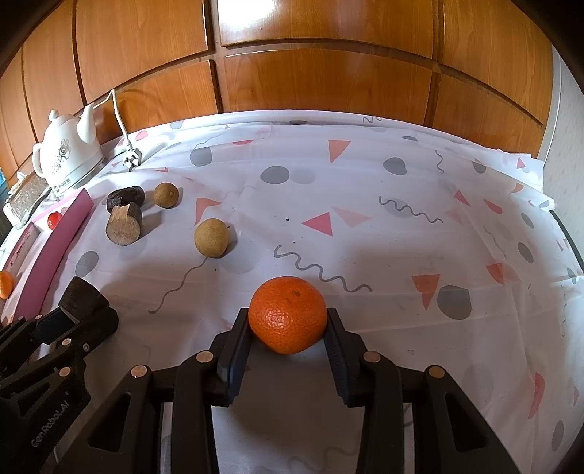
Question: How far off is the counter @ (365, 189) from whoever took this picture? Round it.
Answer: about 21 centimeters

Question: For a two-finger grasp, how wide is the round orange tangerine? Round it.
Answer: about 4 centimeters

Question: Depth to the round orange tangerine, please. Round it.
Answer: about 10 centimeters

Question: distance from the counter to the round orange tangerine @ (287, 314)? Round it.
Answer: about 16 centimeters

